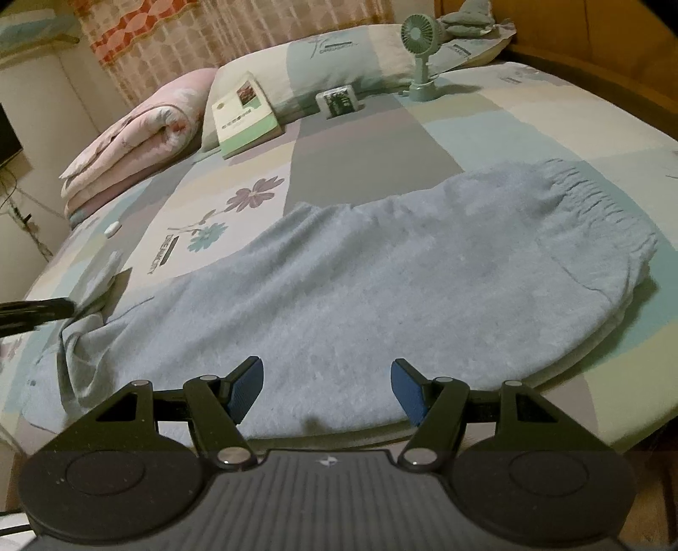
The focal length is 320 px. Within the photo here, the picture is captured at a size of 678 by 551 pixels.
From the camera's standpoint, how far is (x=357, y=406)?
19.1 cm

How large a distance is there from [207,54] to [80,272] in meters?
2.150

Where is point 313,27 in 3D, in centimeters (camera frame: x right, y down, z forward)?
(-12.1, -196.5, 172.2)

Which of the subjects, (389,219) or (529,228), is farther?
(389,219)

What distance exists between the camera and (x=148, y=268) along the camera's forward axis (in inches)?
18.19

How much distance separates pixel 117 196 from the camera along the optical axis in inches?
42.16

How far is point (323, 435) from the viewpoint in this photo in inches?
7.47

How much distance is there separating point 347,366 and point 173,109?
1.019 m

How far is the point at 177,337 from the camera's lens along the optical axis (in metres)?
0.305

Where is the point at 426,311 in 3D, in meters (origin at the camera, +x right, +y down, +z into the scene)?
(0.070, 0.014, 0.221)

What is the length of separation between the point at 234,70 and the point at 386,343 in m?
0.959

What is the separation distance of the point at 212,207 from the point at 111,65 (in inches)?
104.66

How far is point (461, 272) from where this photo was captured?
230 mm

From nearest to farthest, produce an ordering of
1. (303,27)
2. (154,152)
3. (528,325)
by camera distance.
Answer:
(528,325) < (154,152) < (303,27)

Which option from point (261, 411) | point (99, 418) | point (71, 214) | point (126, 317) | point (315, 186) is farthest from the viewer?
point (71, 214)

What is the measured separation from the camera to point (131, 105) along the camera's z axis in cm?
197.1

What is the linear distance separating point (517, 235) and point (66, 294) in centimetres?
87.3

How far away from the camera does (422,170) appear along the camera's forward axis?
0.374 meters

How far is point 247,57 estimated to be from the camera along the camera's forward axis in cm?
76.2

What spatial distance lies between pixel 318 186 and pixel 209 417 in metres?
0.403

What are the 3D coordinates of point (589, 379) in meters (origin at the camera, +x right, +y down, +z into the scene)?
(0.171, 0.057, 0.149)

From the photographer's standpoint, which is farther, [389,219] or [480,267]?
[389,219]

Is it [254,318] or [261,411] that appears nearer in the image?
[261,411]
